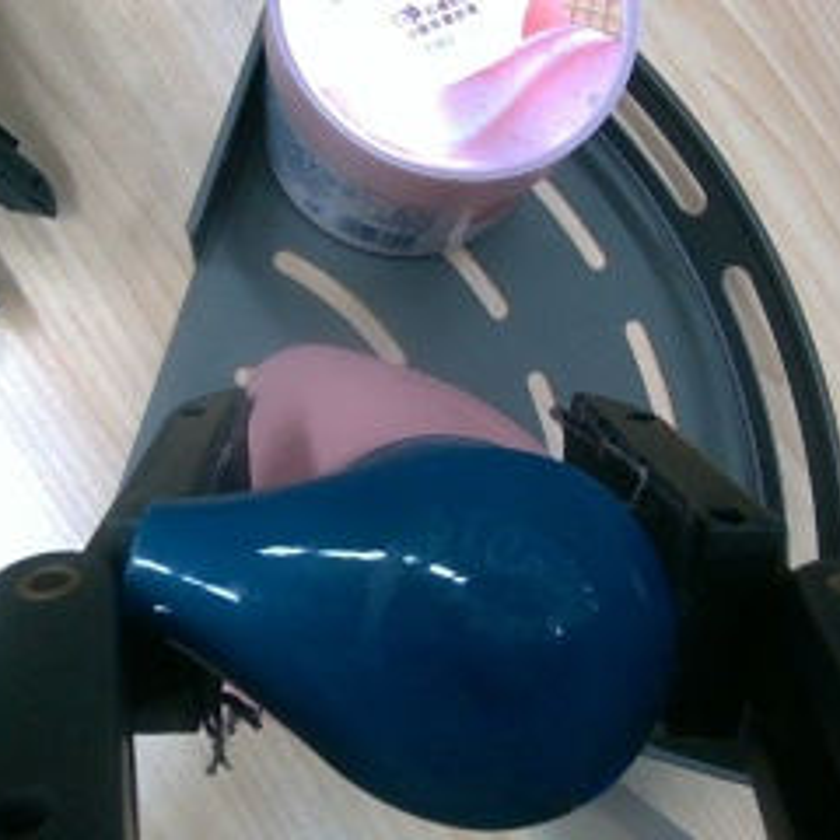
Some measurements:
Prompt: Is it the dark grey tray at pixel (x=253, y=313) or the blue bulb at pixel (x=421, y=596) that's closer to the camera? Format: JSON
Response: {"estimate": "blue bulb"}

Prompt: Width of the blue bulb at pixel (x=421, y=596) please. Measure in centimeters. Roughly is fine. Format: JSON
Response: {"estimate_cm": 4}

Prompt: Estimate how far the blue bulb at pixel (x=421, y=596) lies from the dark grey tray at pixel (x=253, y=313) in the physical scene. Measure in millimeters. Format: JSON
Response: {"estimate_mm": 189}

